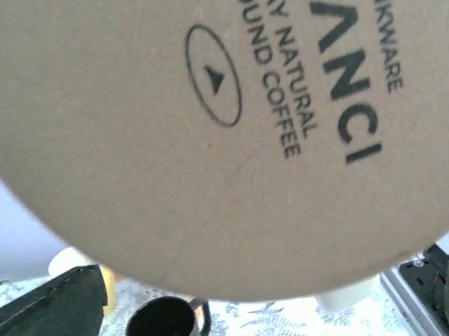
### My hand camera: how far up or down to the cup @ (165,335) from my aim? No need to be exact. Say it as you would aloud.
Down by thirty-four centimetres.

